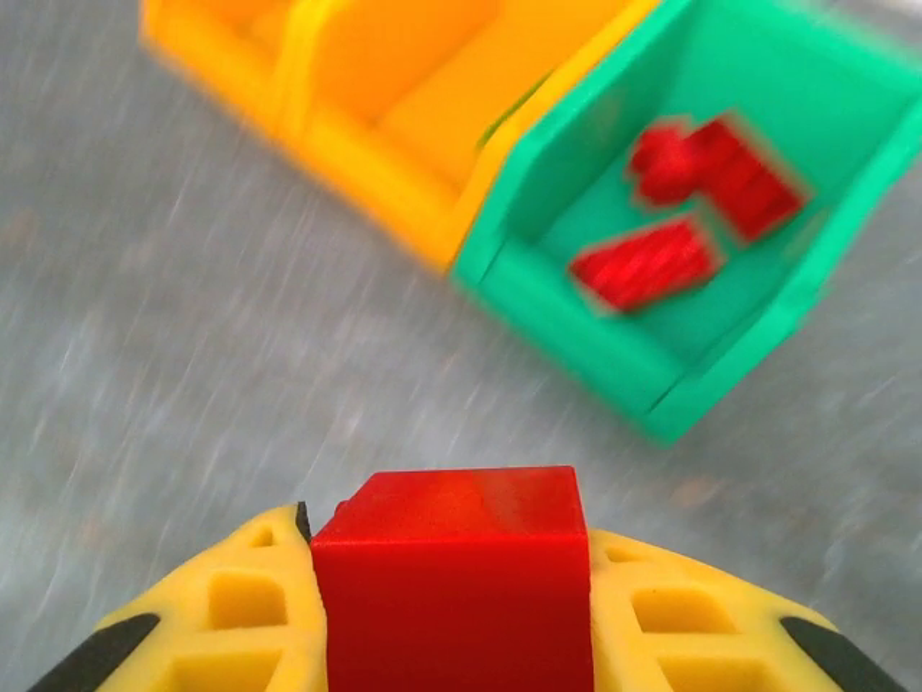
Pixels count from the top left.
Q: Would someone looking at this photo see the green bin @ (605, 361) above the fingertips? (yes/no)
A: Yes.
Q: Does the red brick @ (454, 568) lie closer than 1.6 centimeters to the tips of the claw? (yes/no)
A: No.
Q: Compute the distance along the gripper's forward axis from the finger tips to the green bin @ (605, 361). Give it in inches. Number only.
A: 5.3
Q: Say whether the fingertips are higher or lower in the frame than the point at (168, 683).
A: Higher.
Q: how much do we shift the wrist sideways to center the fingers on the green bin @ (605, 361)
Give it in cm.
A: right 5.6
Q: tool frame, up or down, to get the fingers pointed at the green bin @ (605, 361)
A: down
